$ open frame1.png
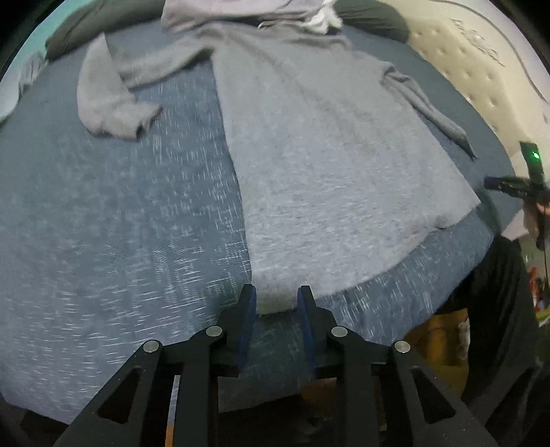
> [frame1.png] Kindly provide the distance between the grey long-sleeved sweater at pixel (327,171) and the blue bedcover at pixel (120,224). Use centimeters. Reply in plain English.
The grey long-sleeved sweater at pixel (327,171) and the blue bedcover at pixel (120,224) are 23.1 cm apart.
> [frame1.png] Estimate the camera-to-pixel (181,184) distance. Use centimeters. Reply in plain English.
The distance between the lens and pixel (181,184) is 19.5 cm.
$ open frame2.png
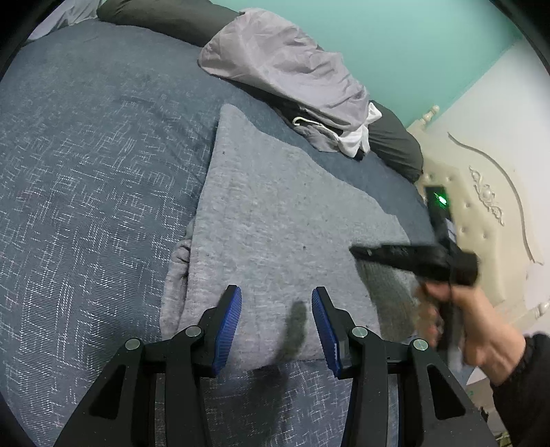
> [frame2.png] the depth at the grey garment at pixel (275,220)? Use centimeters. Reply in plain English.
The grey garment at pixel (275,220) has a depth from the camera of 19.4 cm.
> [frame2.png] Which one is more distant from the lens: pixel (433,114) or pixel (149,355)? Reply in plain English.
Looking at pixel (433,114) and pixel (149,355), the one further back is pixel (433,114).
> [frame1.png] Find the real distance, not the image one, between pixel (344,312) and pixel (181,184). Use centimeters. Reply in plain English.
From pixel (344,312) to pixel (181,184) it is 20.1 cm.
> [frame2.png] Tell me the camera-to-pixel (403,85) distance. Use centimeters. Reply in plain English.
Measured from the camera, pixel (403,85) is 91.9 cm away.
